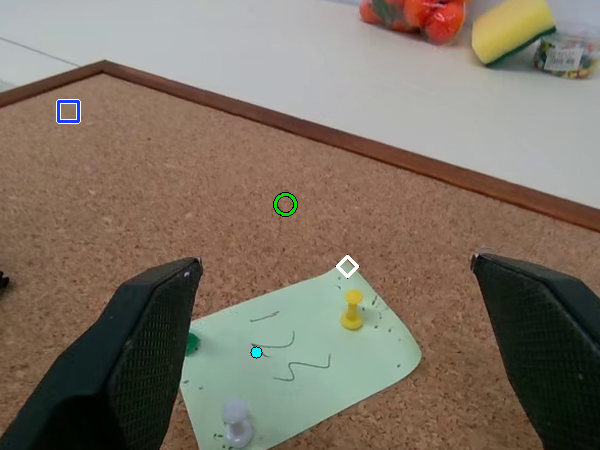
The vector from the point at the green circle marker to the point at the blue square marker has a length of 17.1 cm.
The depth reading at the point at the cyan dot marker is 13.2 cm.
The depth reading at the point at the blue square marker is 26.1 cm.
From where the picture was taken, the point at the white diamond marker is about 16.2 cm away.
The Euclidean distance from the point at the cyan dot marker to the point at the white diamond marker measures 5.1 cm.
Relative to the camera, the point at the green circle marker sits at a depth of 19.4 cm.
